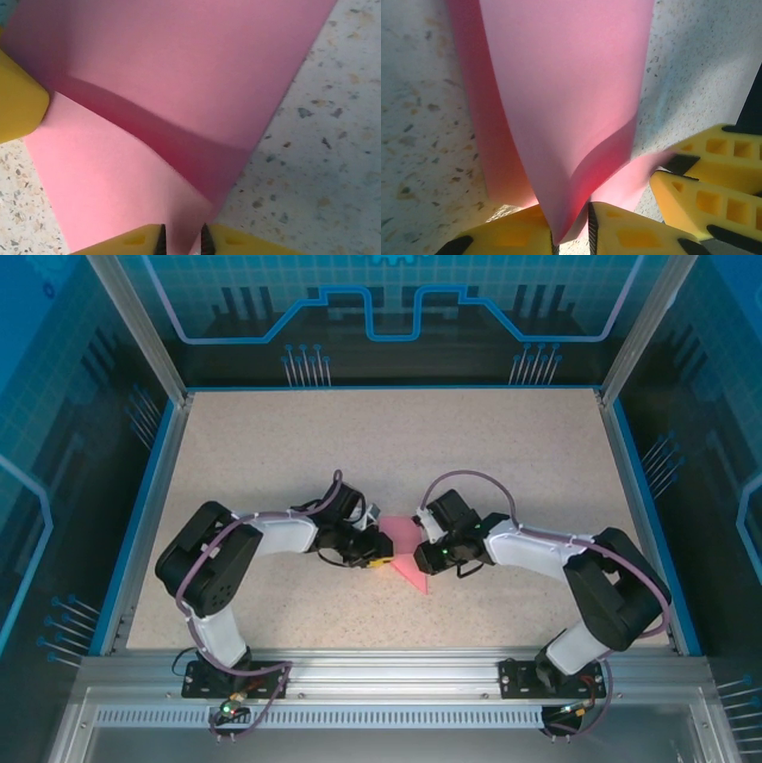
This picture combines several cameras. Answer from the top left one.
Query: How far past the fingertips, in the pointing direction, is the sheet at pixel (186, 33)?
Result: About 4.5 centimeters.
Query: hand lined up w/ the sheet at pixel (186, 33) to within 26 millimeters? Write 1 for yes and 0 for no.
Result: 0
